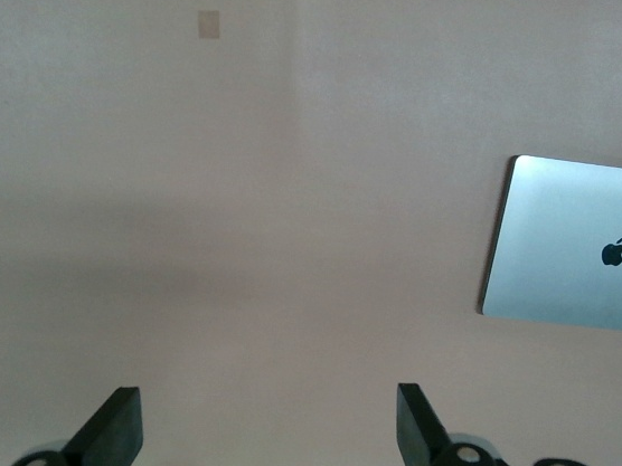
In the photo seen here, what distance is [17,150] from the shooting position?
49.7 centimetres

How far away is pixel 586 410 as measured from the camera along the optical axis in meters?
0.619

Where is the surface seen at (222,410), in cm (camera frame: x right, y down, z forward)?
(-12.1, 24.2, 58.6)

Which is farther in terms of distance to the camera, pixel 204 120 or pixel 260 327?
pixel 260 327

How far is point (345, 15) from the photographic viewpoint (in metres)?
0.487

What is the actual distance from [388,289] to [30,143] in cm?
47.0

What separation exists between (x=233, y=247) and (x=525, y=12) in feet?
1.439

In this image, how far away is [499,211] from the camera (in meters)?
0.548

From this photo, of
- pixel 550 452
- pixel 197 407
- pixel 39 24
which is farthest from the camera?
pixel 550 452

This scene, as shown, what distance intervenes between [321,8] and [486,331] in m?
0.454

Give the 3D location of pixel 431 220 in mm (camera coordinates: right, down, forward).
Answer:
(150, -15, 546)

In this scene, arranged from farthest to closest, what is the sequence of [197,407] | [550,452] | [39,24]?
[550,452] → [197,407] → [39,24]

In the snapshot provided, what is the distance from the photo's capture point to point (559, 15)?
501 mm

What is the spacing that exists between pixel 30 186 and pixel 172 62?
22.8 cm

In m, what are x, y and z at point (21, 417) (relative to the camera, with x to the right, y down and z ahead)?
(-0.390, 0.249, 0.571)

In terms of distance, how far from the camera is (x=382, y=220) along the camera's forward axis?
1.778 feet

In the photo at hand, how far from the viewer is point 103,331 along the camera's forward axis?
0.552 m

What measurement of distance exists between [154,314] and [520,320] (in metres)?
0.480

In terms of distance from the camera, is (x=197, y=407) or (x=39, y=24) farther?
(x=197, y=407)

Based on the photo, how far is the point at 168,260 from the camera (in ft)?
1.762

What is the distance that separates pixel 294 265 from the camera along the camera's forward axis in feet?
1.797

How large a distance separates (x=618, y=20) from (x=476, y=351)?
17.12 inches
